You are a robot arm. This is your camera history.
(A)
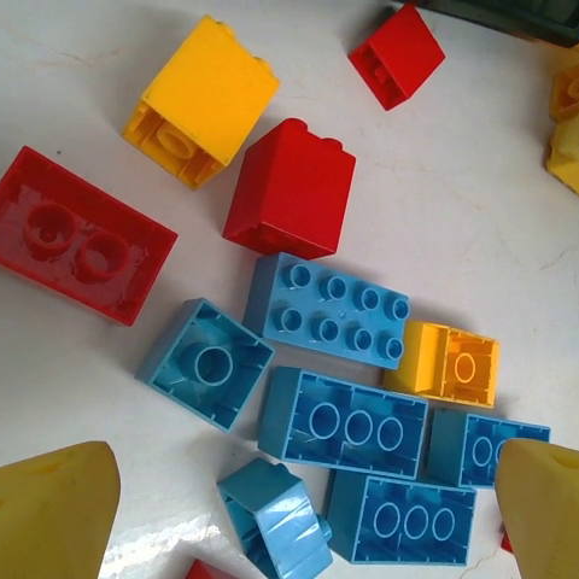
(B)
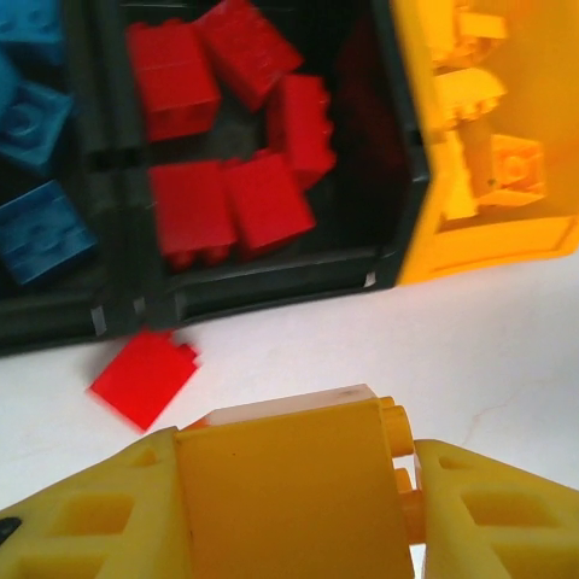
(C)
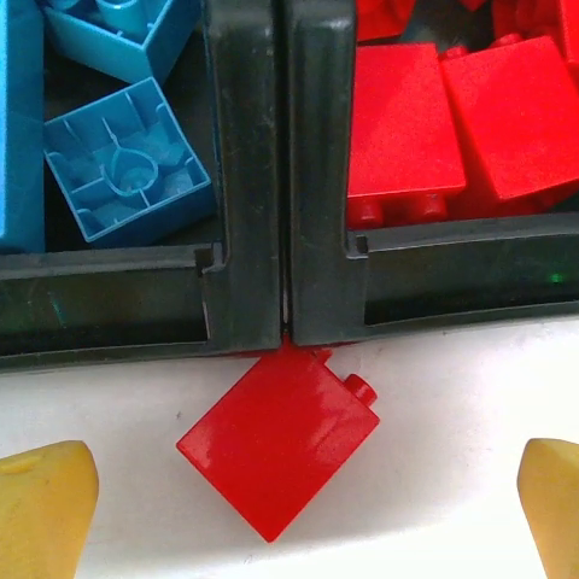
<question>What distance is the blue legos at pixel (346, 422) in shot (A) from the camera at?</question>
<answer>It's about 17 cm away.</answer>
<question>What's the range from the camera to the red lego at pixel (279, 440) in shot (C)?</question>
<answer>11 cm from the camera.</answer>
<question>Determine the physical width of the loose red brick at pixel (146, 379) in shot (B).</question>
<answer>Best guess: 4 cm.</answer>
